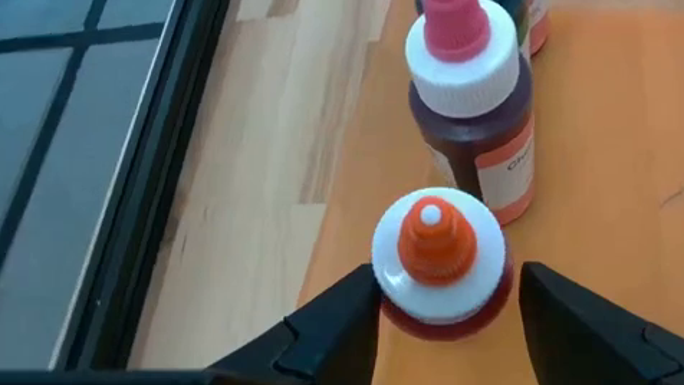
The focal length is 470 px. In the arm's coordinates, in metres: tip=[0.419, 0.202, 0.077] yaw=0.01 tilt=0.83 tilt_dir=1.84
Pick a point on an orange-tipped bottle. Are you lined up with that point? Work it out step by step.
Orange-tipped bottle: pixel (441, 256)
Spot straight below the gripper: (454, 286)
Error right in the picture ≈ 0.003 m
Error up in the picture ≈ -0.002 m
Picture right, in the arm's axes = (cos(yaw), sin(yaw)) = (cos(0.01), sin(0.01)) = (1.000, 0.010)
Picture up, in the arm's axes = (-sin(yaw), cos(yaw)) = (-0.010, 1.000)
Move = error right × picture right + error up × picture up = 0.003 × (1.000, 0.010) + (-0.002) × (-0.010, 1.000) = (0.003, -0.002) m
Goal = tip + move = (0.419, 0.202) + (0.003, -0.002) = (0.422, 0.200) m
Length of the move = √(0.003² + (-0.002)²) = 0.004 m
Lined up (within 0.02 m)? 0.004 < 0.02, so yes
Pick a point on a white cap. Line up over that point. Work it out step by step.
White cap: pixel (434, 303)
Spot straight below the gripper: (454, 286)
Error right in the picture ≈ 0.001 m
Error up in the picture ≈ -0.009 m
Picture right, in the arm's axes = (cos(yaw), sin(yaw)) = (cos(0.01), sin(0.01)) = (1.000, 0.010)
Picture up, in the arm's axes = (-sin(yaw), cos(yaw)) = (-0.010, 1.000)
Move = error right × picture right + error up × picture up = 0.001 × (1.000, 0.010) + (-0.009) × (-0.010, 1.000) = (0.001, -0.009) m
Goal = tip + move = (0.419, 0.202) + (0.001, -0.009) = (0.420, 0.193) m
Length of the move = √(0.001² + (-0.009)²) = 0.009 m
Already lined up (within 0.02 m)? 0.009 < 0.02, so yes
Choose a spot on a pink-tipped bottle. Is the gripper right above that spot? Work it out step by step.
Pink-tipped bottle: pixel (470, 94)
Spot straight below the gripper: (454, 286)
Error right in the picture ≈ 0.008 m
Error up in the picture ≈ 0.048 m
Picture right, in the arm's axes = (cos(yaw), sin(yaw)) = (cos(0.01), sin(0.01)) = (1.000, 0.010)
Picture up, in the arm's axes = (-sin(yaw), cos(yaw)) = (-0.010, 1.000)
Move = error right × picture right + error up × picture up = 0.008 × (1.000, 0.010) + 0.048 × (-0.010, 1.000) = (0.008, 0.048) m
Goal = tip + move = (0.419, 0.202) + (0.008, 0.048) = (0.427, 0.250) m
Length of the move = √(0.008² + 0.048²) = 0.049 m
Lined up (within 0.02 m)? 0.049 ≥ 0.02, so no
